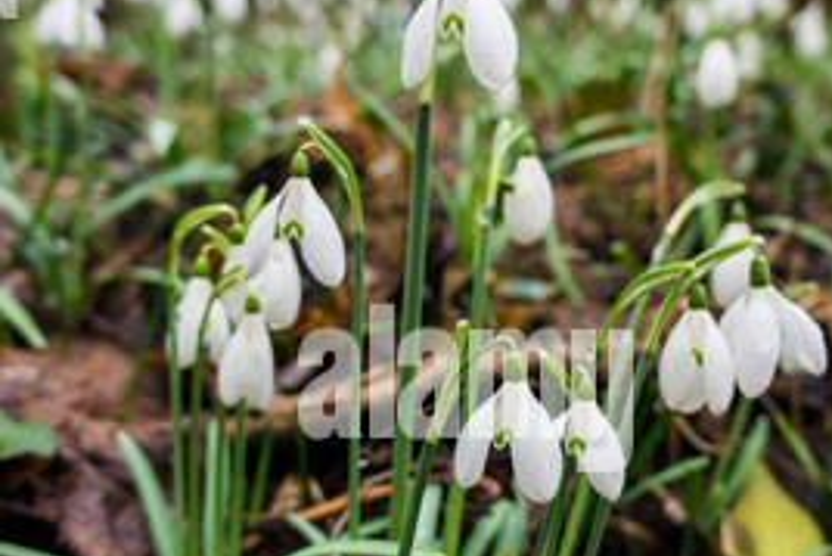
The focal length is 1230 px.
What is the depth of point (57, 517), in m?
0.253
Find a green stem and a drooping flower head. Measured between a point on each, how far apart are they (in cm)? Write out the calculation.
Green stem: pixel (411, 290), depth ≈ 19.6 cm
Drooping flower head: pixel (461, 26), depth ≈ 17.7 cm
Gap across the image ≈ 3.7 cm
Depth gap = 19.6 − 17.7 = 1.9 cm
Straight-line distance = √(gap across the image² + depth gap²) = √(3.7² + 1.9²) = 4.2 cm
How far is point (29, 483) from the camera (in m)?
0.261
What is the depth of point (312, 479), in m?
0.281
